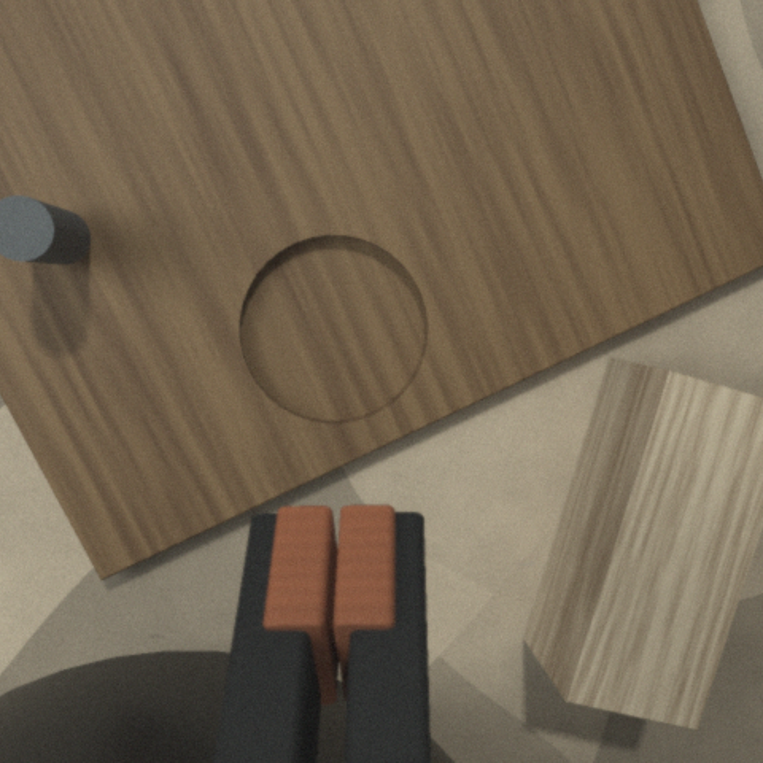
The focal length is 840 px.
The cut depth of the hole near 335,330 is 0.005 m.
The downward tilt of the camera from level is 81°.
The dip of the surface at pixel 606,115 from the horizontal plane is 0°.
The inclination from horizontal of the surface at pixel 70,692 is 84°.
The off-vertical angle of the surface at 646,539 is 90°.
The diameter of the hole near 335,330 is 0.046 m.
